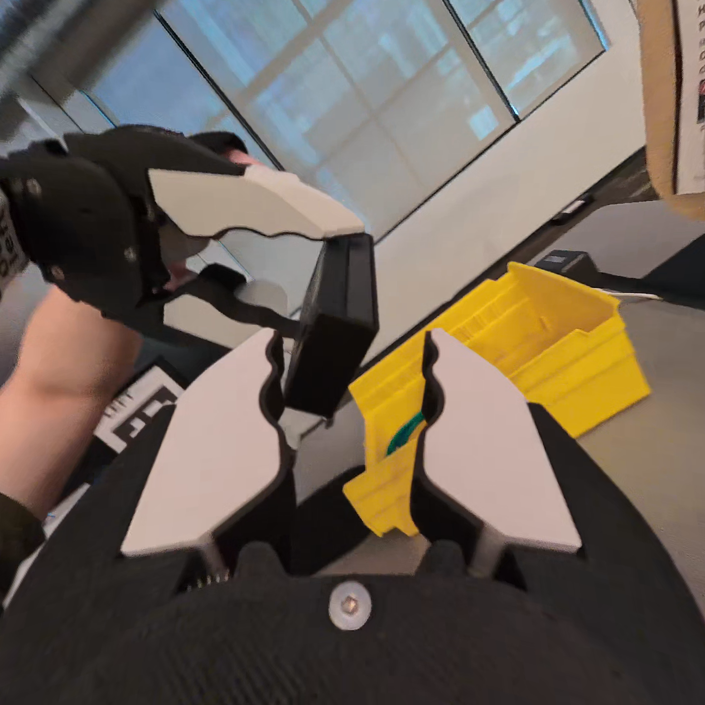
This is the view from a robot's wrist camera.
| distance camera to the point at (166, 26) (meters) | 2.384 |
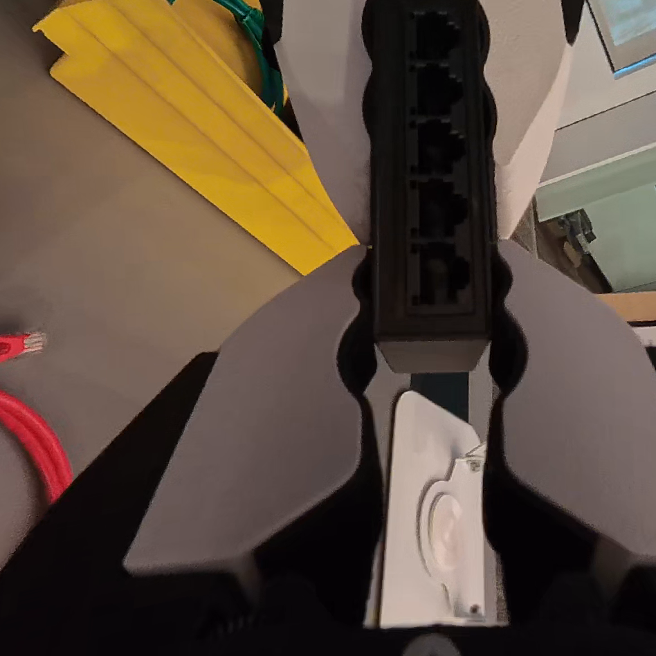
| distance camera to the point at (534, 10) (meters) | 0.132 |
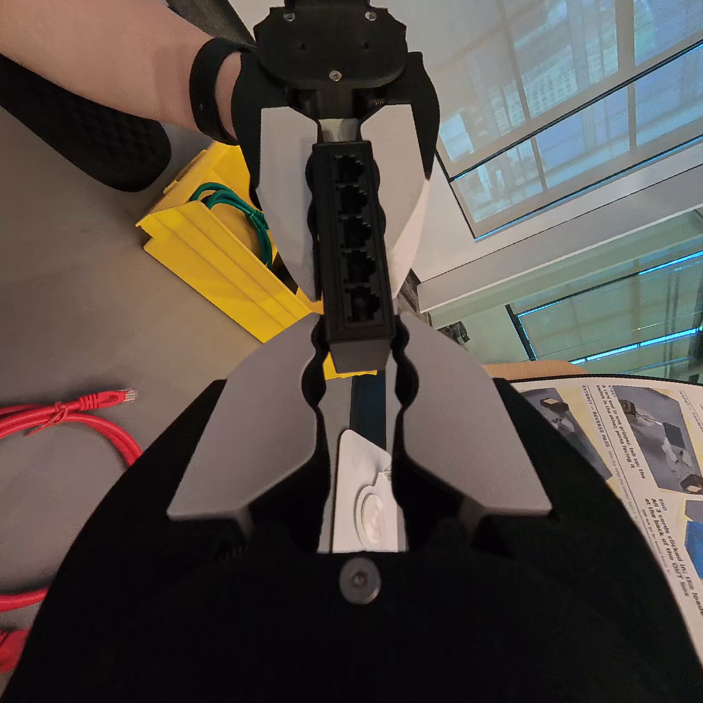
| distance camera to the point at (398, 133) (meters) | 0.156 |
